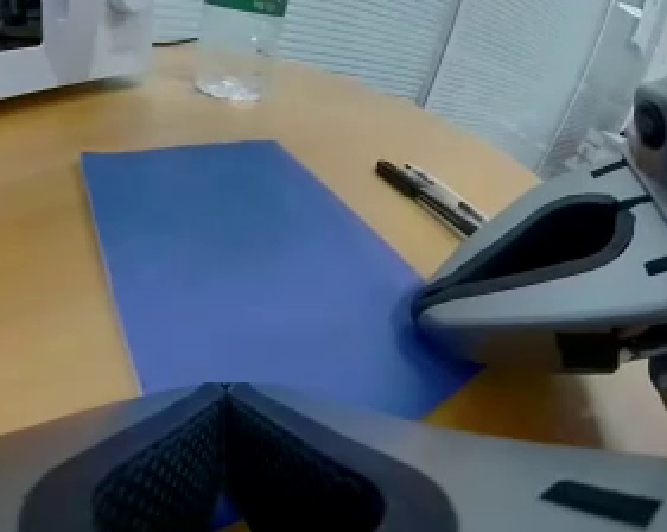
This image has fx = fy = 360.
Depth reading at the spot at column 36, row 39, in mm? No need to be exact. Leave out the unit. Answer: 174
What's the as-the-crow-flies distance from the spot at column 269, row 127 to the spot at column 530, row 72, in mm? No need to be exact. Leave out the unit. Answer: 1481
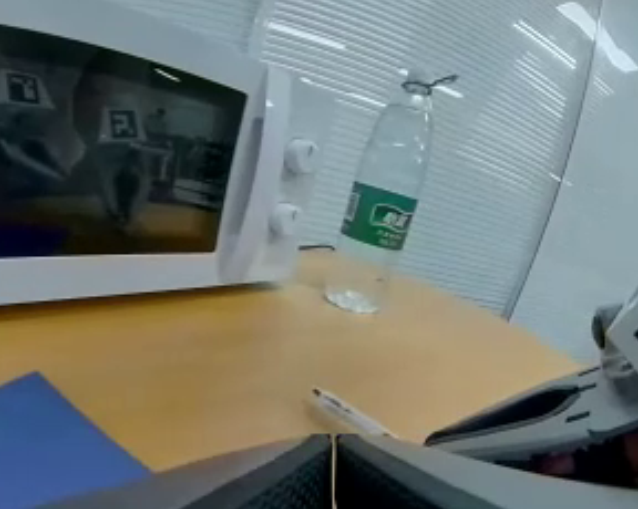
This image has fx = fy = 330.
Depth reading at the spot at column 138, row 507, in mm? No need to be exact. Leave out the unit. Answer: 53
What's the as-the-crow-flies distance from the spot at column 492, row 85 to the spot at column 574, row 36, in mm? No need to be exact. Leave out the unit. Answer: 453
